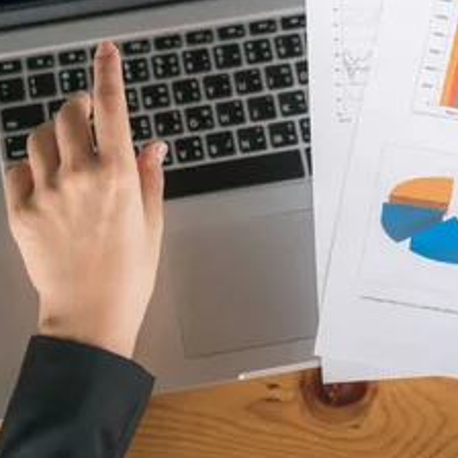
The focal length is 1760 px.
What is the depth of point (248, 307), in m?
0.97
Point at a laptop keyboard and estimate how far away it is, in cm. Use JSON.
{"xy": [185, 99], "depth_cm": 99.0}
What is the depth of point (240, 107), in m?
0.99
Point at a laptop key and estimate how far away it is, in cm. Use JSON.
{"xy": [234, 174], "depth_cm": 98.5}
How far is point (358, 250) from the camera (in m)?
0.98
